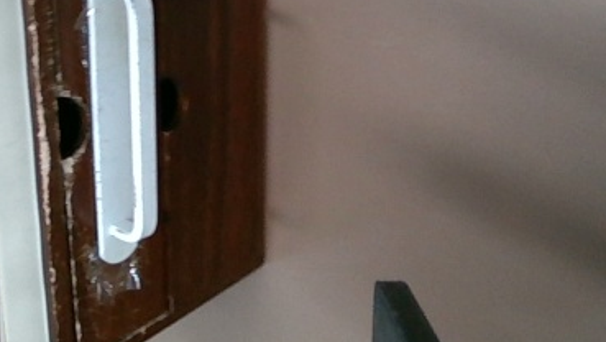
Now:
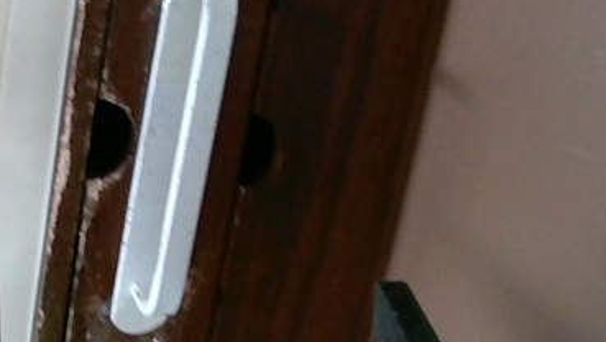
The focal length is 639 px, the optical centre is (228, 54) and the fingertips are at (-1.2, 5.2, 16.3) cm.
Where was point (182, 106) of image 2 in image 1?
[128, 84]
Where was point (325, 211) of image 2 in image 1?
[220, 132]
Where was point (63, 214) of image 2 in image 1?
[52, 191]
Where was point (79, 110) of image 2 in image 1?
[47, 110]
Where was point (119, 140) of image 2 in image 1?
[75, 124]
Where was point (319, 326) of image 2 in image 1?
[233, 215]
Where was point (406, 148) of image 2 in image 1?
[260, 72]
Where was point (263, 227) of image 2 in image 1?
[185, 157]
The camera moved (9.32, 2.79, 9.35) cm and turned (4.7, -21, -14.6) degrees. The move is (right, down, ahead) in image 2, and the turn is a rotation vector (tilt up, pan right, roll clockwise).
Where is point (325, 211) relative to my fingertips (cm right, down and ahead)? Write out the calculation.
Same point in image 1: (220, 132)
Lens distortion: small
Without the rotation = (220, 132) rotated by (-4.7, 21, 14.6) degrees = (434, 219)
Parallax in x = 434 - 325 = 109 px
Pixels from centre = 434 - 228 = 206 px
Depth = (focal length × move right - pixels from centre × move ahead) / parallax = (639 × 9.32 - 206 × 9.35) / 109 = (5955.48 - 1926.1) / 109 = 4029.38 / 109 = 37.0 cm
Right of the camera = (x - centre x) × depth / focal length = (325 - 228) × 37.0 / 639 = 5.6 cm
Down from the camera = (y - centre y) × depth / focal length = (211 - 54) × 37.0 / 639 = 9.1 cm
From the fingertips = (right, down, depth) - fingertips = (5.6, 9.1, 37.0) - (-1.2, 5.2, 16.3) = (6.8, 3.9, 20.7) cm
Between the fingers? no
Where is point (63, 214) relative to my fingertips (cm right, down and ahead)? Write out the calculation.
Same point in image 1: (52, 191)
Lens distortion: small
Without the rotation = (52, 191) rotated by (-4.7, 21, 14.6) degrees = (253, 221)
Parallax in x = 253 - 63 = 190 px
Pixels from centre = 253 - 228 = 25 px
Depth = (focal length × move right - pixels from centre × move ahead) / parallax = (639 × 9.32 - 25 × 9.35) / 190 = (5955.48 - 233.75) / 190 = 5721.73 / 190 = 30.1 cm
Right of the camera = (x - centre x) × depth / focal length = (63 - 228) × 30.1 / 639 = -7.8 cm
Down from the camera = (y - centre y) × depth / focal length = (214 - 54) × 30.1 / 639 = 7.5 cm
From the fingertips = (right, down, depth) - fingertips = (-7.8, 7.5, 30.1) - (-1.2, 5.2, 16.3) = (-6.6, 2.3, 13.8) cm
Between the fingers? no
